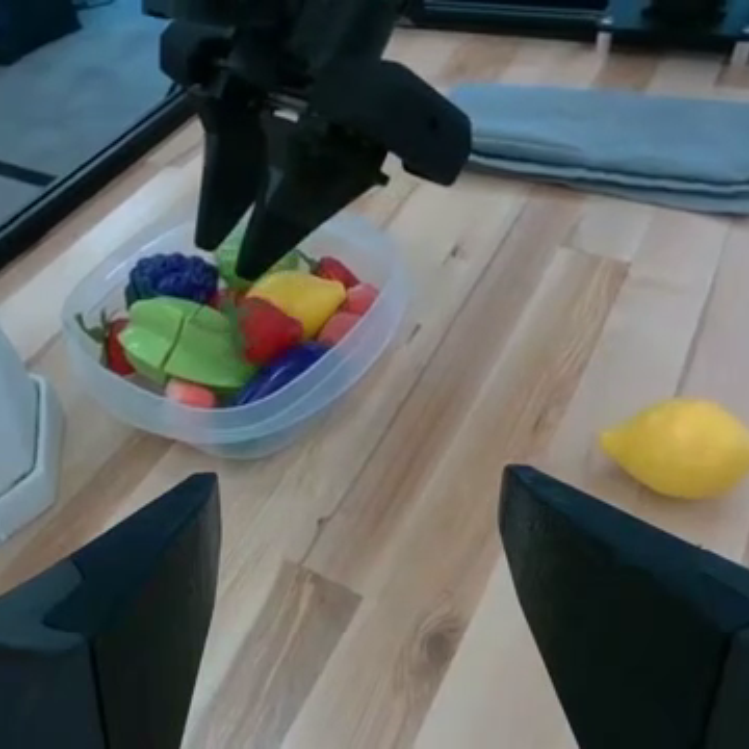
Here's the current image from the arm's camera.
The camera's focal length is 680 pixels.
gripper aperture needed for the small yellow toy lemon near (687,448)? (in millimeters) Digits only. 45
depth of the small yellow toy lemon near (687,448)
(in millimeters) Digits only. 281
